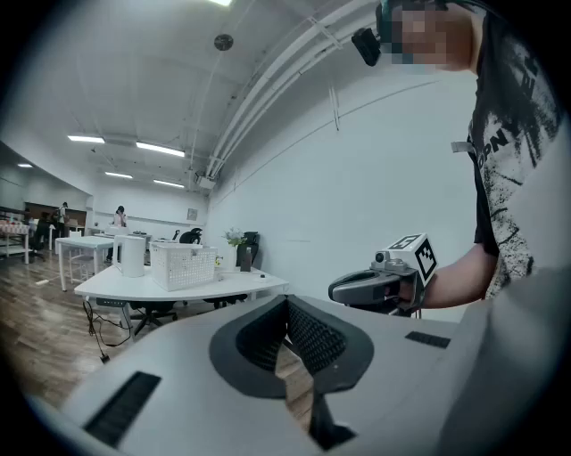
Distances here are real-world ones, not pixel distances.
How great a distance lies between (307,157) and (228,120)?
7.834ft

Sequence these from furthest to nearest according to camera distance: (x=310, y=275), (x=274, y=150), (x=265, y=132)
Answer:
(x=265, y=132)
(x=274, y=150)
(x=310, y=275)

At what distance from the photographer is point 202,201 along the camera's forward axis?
5.22 meters

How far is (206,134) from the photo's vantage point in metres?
2.77

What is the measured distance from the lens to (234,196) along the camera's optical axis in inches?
110.88

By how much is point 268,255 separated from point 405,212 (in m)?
1.35

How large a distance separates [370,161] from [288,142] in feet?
3.63

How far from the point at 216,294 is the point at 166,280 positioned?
0.25 m

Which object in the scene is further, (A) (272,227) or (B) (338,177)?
(A) (272,227)

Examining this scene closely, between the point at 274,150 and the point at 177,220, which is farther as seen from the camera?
the point at 177,220

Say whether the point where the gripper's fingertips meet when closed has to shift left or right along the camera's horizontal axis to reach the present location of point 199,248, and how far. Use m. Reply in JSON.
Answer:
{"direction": "left", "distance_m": 0.475}

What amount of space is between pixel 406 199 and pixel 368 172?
0.31 m

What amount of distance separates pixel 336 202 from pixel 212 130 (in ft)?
11.74

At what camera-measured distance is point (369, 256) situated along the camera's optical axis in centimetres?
74.1

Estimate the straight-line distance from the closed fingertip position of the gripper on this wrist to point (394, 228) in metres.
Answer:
0.82

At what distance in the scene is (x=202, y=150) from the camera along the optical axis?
3355mm

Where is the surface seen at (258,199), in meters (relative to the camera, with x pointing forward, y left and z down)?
(1.928, 0.397, -0.441)

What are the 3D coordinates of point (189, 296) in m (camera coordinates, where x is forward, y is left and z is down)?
(0.511, 0.443, 0.308)

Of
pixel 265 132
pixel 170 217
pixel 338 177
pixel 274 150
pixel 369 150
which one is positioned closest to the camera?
pixel 369 150

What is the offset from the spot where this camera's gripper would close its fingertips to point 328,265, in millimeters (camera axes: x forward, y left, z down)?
(847, -314, 215)

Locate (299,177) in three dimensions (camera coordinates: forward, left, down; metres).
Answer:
(1.303, -0.141, -0.528)

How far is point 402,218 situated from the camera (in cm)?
61.1

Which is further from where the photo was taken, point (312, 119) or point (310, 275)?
point (312, 119)

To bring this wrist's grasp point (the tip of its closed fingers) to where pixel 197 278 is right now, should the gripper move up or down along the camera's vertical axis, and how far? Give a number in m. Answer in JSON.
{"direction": "down", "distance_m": 0.218}

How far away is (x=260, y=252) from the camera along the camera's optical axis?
173.0 centimetres

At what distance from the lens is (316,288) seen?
1.01 meters

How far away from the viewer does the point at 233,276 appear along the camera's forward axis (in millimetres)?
935
